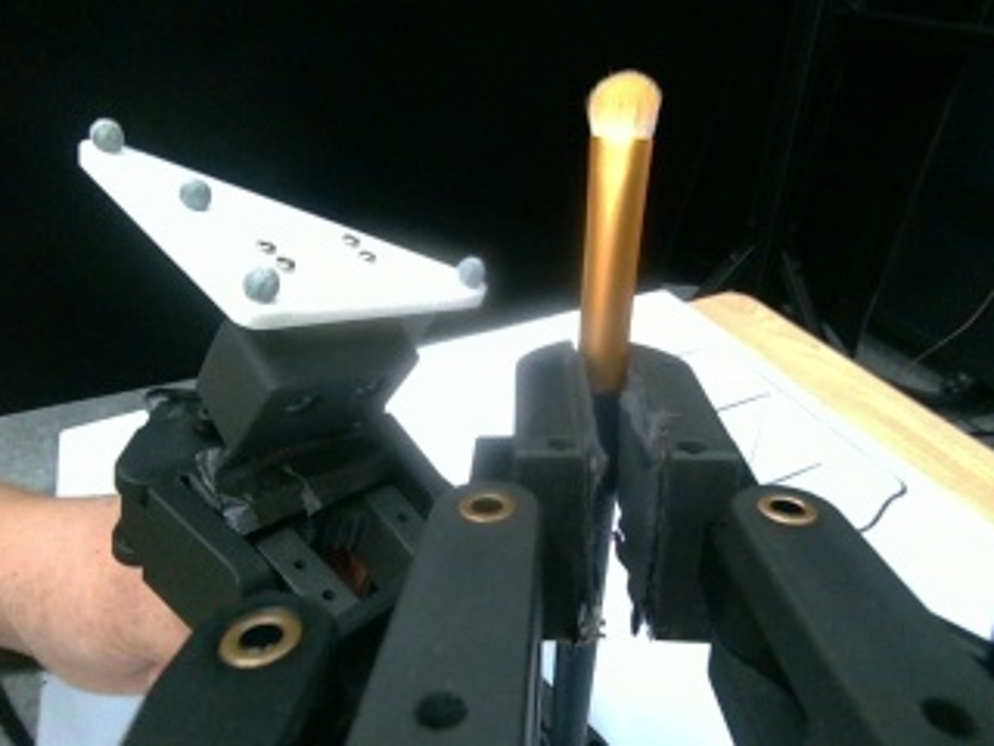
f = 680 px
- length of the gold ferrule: 1.3 inches.
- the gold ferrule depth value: 3.1 inches.
